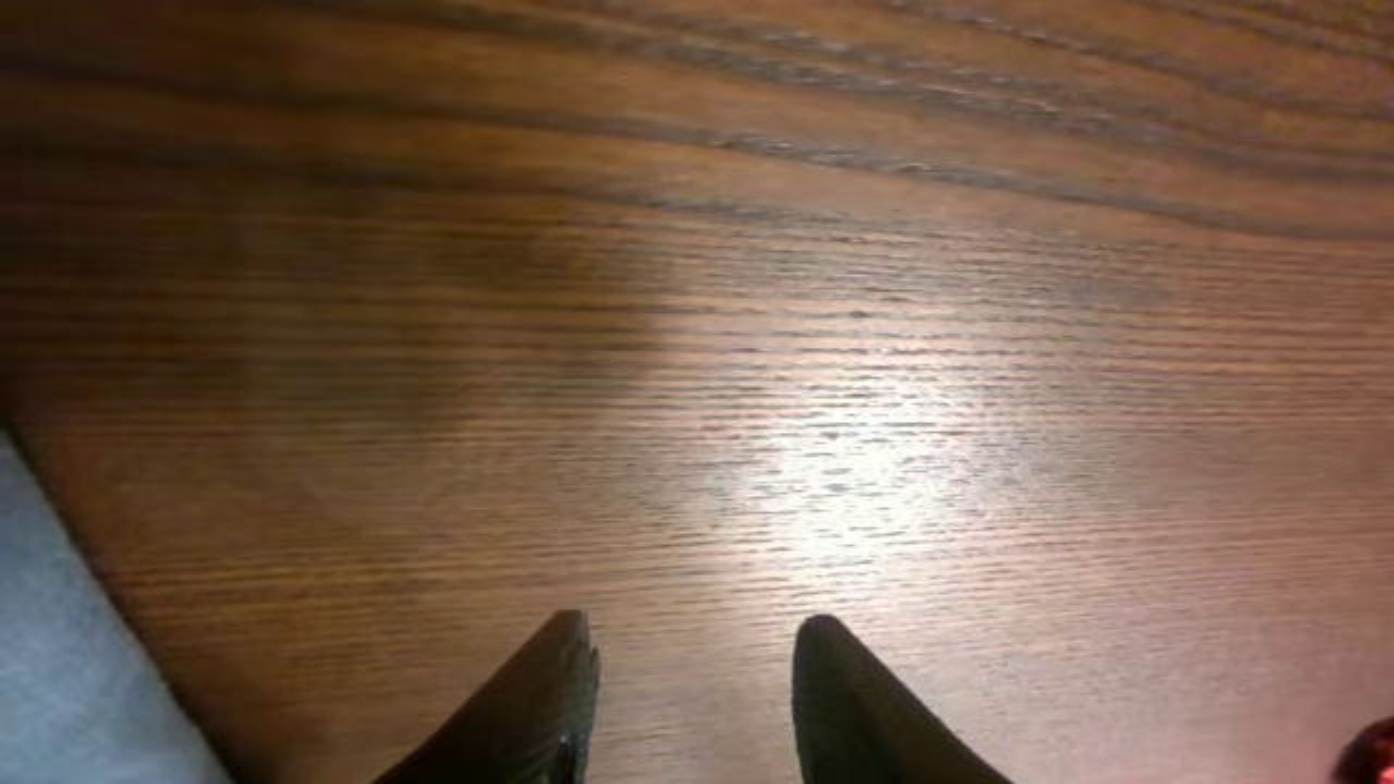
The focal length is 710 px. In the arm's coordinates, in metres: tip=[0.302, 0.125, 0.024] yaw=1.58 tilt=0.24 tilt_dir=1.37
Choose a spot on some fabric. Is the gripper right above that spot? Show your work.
Fabric: at (94, 726)
Going straight down, the gripper lands at: (645, 502)
Gap right in the picture ≈ -0.093 m
Gap up in the picture ≈ -0.027 m
Picture right, in the arm's axes = (cos(yaw), sin(yaw)) = (cos(1.58), sin(1.58)) = (-0.009, 1.000)
Picture up, in the arm's axes = (-sin(yaw), cos(yaw)) = (-1.000, -0.009)
Move = gap right × picture right + gap up × picture up = -0.093 × (-0.009, 1.000) + (-0.027) × (-1.000, -0.009) = (0.028, -0.093) m
Target = tip + move = (0.302, 0.125) + (0.028, -0.093) = (0.330, 0.032) m
Length of the move = √(0.028² + (-0.093)²) = 0.097 m
Lined up (within 0.02 m)? 0.097 ≥ 0.02, so no
